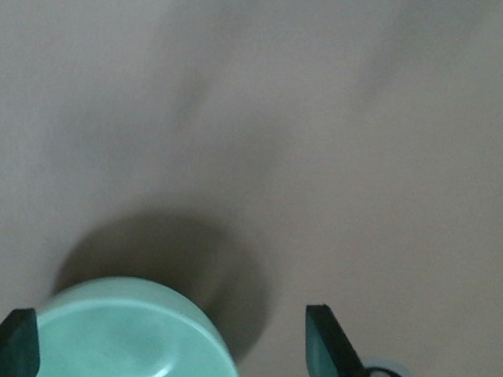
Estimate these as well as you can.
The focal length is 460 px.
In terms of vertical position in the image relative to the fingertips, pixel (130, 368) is further down.
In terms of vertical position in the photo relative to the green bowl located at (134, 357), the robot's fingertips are further up.
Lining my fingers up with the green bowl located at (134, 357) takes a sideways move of 3.0 centimetres to the left.
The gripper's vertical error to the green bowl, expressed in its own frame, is 7.8 centimetres down.
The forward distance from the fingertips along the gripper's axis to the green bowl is 9.9 centimetres.
